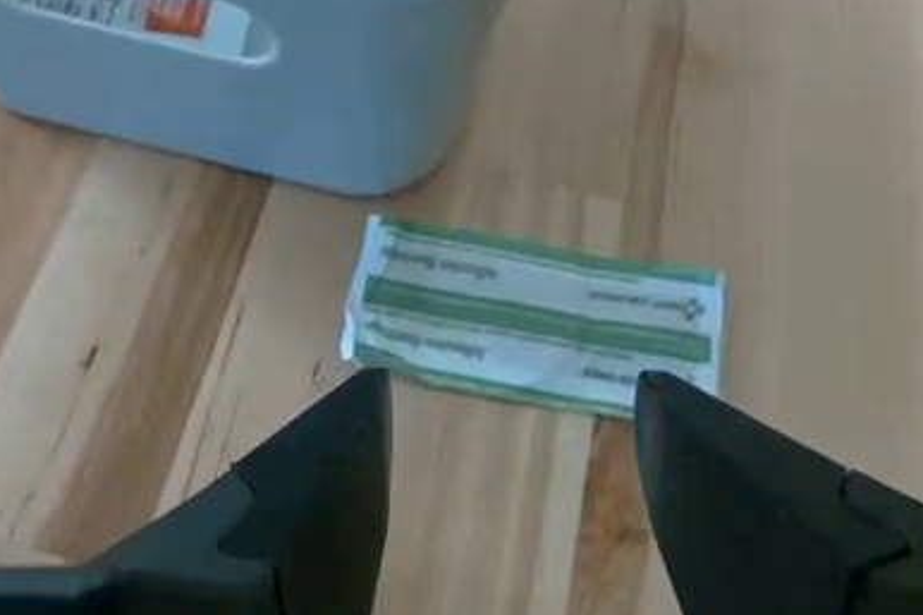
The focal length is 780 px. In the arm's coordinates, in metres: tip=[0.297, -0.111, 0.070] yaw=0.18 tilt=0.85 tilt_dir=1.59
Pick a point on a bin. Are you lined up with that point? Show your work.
Bin: at (333, 111)
Spot straight below the gripper: (446, 507)
Offset right in the image ≈ -0.030 m
Offset up in the image ≈ 0.068 m
Image right, in the arm's axes = (cos(yaw), sin(yaw)) = (cos(0.18), sin(0.18)) = (0.984, 0.179)
Image up, in the arm's axes = (-sin(yaw), cos(yaw)) = (-0.179, 0.984)
Move = offset right × image right + offset up × image up = -0.030 × (0.984, 0.179) + 0.068 × (-0.179, 0.984) = (-0.042, 0.062) m
Goal = tip + move = (0.297, -0.111) + (-0.042, 0.062) = (0.255, -0.049) m
Distance to move = √((-0.042)² + 0.062²) = 0.075 m
Lined up (within 0.02 m)? 0.075 ≥ 0.02, so no
